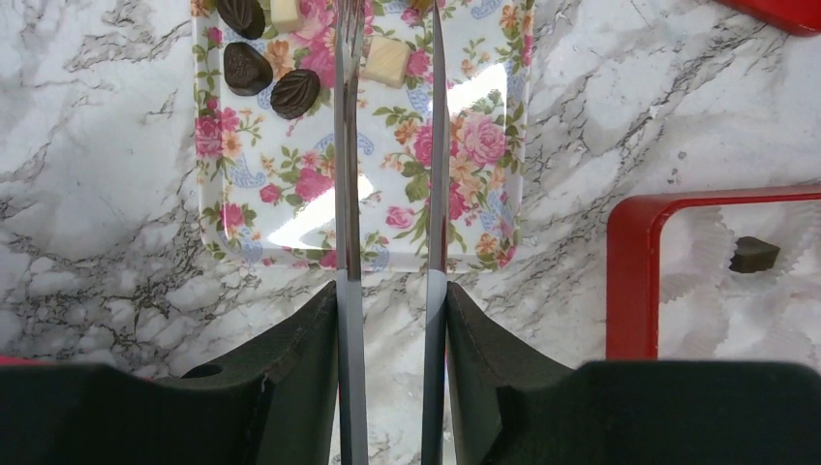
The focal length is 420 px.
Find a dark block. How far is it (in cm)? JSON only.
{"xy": [756, 254], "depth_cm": 27.4}
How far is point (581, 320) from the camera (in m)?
0.307
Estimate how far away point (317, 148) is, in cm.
28.3
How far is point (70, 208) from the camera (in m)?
0.291
